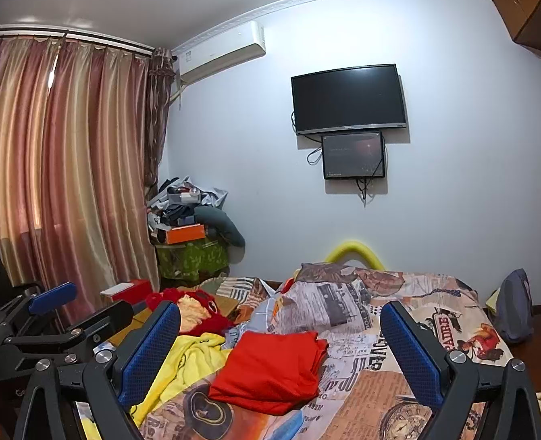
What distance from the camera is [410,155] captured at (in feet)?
4.369

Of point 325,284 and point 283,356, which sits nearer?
point 283,356

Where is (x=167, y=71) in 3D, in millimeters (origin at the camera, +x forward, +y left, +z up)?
(1976, 1016, 1475)

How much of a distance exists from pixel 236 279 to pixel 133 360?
1257 mm

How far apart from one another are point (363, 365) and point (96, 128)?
7.128ft

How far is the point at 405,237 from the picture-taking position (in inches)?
56.21

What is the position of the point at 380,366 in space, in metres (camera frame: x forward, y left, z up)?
(0.448, -0.249, -0.327)

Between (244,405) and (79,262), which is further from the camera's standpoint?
(79,262)

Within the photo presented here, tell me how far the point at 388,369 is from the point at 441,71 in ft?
5.589

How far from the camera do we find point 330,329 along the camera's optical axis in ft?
2.273

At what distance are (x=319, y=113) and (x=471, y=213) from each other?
1.182 meters

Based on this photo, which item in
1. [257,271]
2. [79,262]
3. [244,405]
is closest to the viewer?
[244,405]

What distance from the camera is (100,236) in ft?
4.948

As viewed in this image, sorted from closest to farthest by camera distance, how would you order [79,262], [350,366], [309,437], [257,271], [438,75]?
1. [309,437]
2. [350,366]
3. [438,75]
4. [79,262]
5. [257,271]

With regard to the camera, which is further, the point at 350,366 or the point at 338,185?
the point at 338,185

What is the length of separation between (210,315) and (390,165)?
1.328 metres

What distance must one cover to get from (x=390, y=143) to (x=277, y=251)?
111.7 centimetres

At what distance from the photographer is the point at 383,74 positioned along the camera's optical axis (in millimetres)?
1244

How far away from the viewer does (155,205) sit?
1.918 meters

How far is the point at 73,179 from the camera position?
52.07 inches

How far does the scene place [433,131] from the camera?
1232 mm

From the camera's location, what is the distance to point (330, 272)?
886 millimetres

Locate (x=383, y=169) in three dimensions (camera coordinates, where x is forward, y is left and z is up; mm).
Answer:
(1366, -675, 312)
